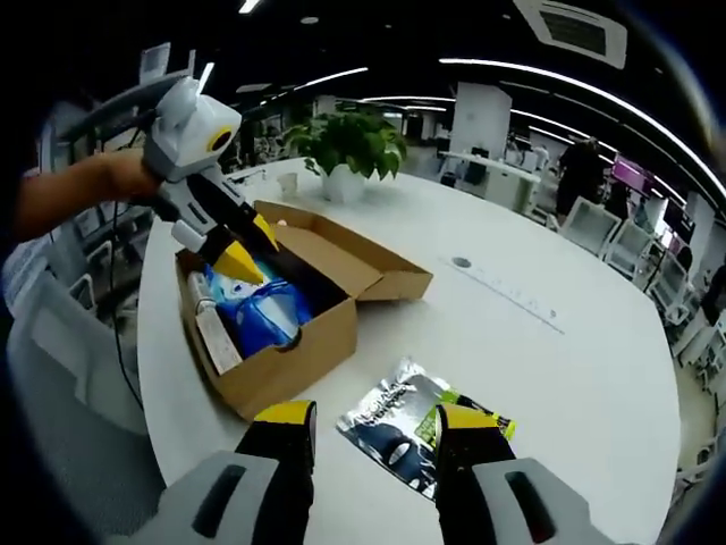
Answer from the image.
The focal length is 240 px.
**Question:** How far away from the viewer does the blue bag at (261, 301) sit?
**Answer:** 26.9 cm

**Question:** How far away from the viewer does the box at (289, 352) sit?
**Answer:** 19.8 cm

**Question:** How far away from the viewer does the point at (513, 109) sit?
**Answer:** 388.2 cm

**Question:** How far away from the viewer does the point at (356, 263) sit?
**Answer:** 39.4 cm

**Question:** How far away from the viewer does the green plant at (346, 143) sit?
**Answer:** 55.9 cm

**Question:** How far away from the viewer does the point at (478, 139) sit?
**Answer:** 417.1 cm

